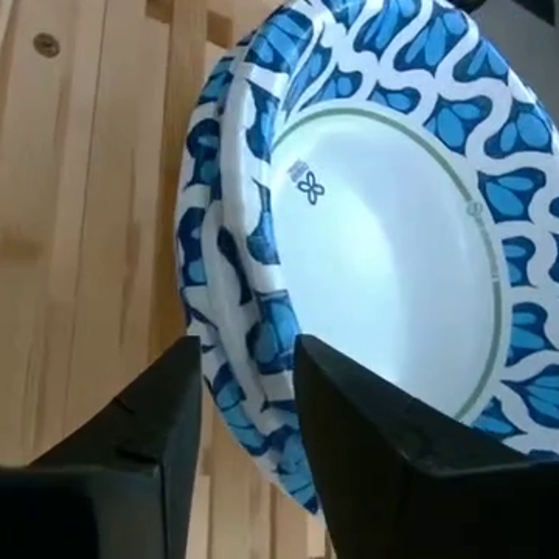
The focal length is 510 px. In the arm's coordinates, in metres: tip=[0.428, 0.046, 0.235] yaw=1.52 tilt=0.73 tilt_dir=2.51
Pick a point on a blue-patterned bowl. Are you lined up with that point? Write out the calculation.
Blue-patterned bowl: at (345, 62)
Going straight down, the gripper lands at: (220, 369)
Gap right in the image ≈ 0.055 m
Gap up in the image ≈ 0.111 m
Image right, in the arm's axes = (cos(yaw), sin(yaw)) = (cos(1.52), sin(1.52)) = (0.051, 0.999)
Image up, in the arm's axes = (-sin(yaw), cos(yaw)) = (-0.999, 0.051)
Move = gap right × image right + gap up × image up = 0.055 × (0.051, 0.999) + 0.111 × (-0.999, 0.051) = (-0.108, 0.061) m
Goal = tip + move = (0.428, 0.046) + (-0.108, 0.061) = (0.320, 0.107) m
Length of the move = √((-0.108)² + 0.061²) = 0.124 m
Lined up (within 0.02 m)? 0.124 ≥ 0.02, so no
